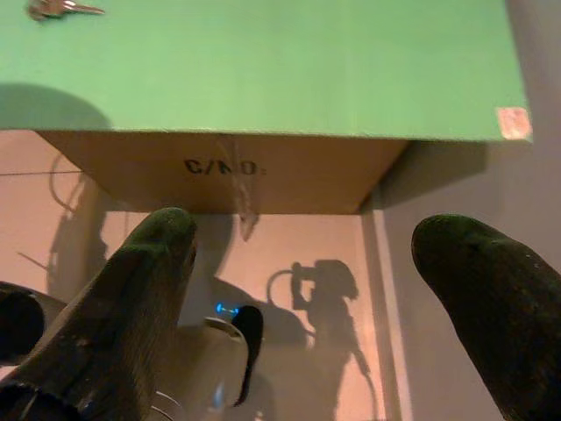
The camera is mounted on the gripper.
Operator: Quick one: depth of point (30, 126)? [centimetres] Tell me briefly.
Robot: The depth of point (30, 126) is 26.6cm.
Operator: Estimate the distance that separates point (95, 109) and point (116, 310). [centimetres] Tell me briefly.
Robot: A straight line from point (95, 109) to point (116, 310) would be 25.7cm long.
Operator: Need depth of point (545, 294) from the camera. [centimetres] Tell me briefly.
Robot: Point (545, 294) lies at roughly 6.2cm from the camera.
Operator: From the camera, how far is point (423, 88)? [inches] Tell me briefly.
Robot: The depth of point (423, 88) is 11.0in.
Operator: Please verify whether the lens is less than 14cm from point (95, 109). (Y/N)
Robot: N.
